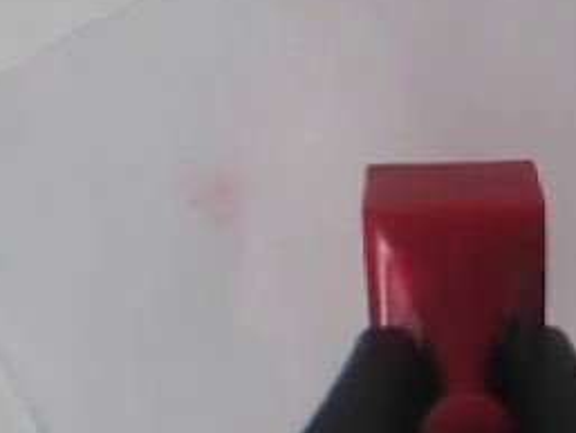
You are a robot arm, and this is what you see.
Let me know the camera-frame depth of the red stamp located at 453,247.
Around 11.2 cm.
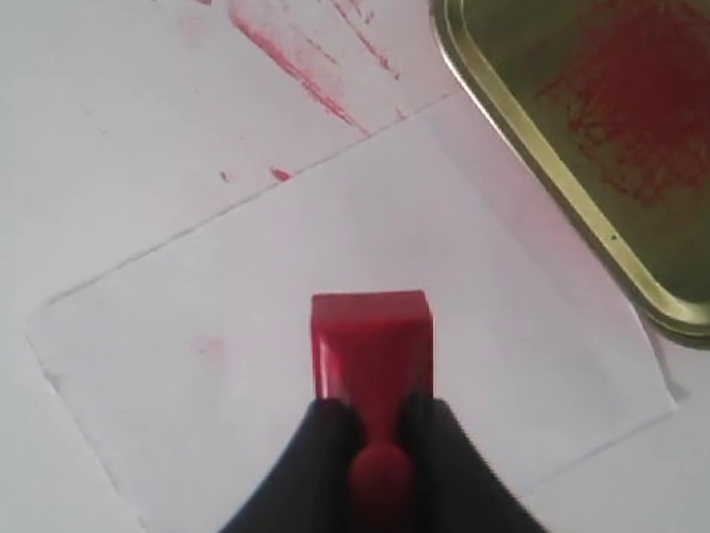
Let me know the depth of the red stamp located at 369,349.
Around 11.2 cm.
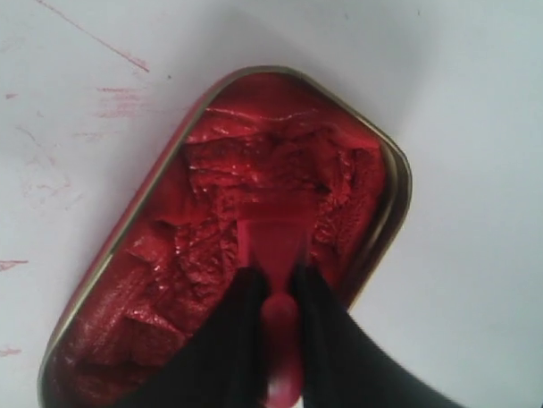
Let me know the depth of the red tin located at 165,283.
Around 13.2 cm.
